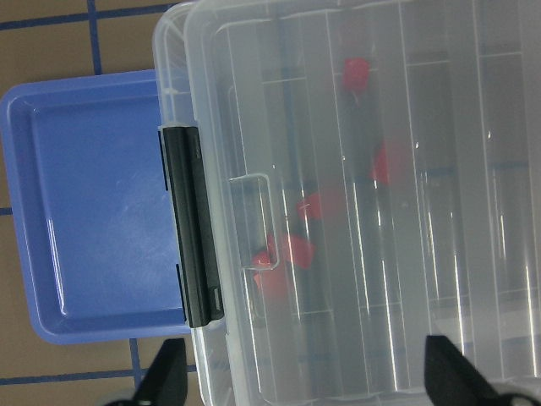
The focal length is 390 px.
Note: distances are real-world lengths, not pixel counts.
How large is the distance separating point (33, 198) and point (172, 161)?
281 mm

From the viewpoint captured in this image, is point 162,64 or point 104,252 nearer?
point 162,64

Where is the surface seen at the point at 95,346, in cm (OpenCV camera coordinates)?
(-24.1, 19.3, 53.3)

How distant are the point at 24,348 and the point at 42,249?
14.6 cm

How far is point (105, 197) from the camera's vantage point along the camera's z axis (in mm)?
514

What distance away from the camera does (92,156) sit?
0.51 m

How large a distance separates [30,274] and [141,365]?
18.7 centimetres

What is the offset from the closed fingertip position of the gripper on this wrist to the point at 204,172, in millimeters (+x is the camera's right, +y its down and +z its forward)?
(-72, -85, 182)

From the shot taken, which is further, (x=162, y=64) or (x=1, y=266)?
(x=1, y=266)

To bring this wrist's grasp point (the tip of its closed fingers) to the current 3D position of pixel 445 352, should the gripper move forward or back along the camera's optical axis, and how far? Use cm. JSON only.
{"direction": "back", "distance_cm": 3.1}

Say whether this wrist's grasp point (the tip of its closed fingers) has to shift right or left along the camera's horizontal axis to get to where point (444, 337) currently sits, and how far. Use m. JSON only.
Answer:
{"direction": "right", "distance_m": 0.049}

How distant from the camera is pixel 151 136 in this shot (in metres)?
0.51

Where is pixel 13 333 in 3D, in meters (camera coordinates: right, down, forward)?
(-0.355, 0.177, 0.534)

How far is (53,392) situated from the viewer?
0.54 meters

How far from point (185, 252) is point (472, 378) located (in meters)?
0.26

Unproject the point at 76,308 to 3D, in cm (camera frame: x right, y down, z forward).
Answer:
(-26.5, 14.0, 52.9)

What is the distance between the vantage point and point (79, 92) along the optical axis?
48.3 centimetres

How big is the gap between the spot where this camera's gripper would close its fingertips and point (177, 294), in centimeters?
39.5

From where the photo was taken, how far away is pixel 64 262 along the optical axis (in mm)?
523

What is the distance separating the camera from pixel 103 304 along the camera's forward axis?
527 millimetres

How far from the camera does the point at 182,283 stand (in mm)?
346

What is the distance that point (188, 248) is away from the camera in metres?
0.34

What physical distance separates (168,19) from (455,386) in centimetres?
32.2

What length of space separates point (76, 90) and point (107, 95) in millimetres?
36
